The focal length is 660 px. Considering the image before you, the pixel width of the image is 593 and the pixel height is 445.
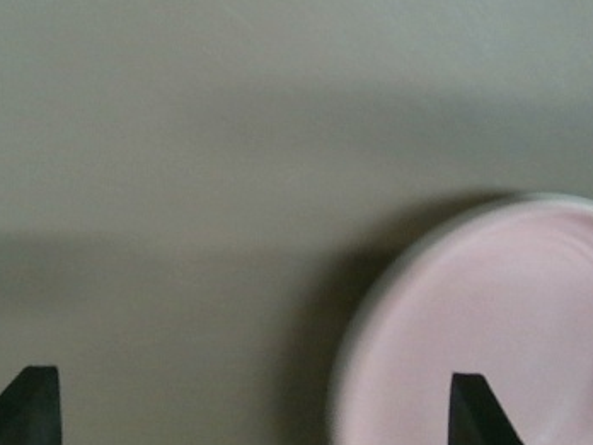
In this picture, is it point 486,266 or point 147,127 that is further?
point 486,266

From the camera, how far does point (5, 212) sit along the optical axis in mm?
274

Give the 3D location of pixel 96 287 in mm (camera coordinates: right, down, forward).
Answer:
(-87, 28, 292)

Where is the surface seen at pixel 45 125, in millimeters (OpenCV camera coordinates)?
(-104, -40, 269)

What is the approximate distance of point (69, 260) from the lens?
28.6 centimetres

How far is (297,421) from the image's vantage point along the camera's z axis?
33.1 cm

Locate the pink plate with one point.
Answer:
(530,355)

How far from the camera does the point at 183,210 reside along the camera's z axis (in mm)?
292

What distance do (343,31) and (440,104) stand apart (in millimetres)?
59

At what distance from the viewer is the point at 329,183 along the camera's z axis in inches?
12.00

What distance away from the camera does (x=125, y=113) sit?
275mm

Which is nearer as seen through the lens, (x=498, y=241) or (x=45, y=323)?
(x=45, y=323)

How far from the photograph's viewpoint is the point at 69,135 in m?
0.272

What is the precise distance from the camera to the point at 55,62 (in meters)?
0.263

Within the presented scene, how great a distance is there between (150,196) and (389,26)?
131 mm

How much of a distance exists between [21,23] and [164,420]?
18.7cm

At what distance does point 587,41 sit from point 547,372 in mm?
168

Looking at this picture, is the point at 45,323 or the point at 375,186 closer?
the point at 45,323
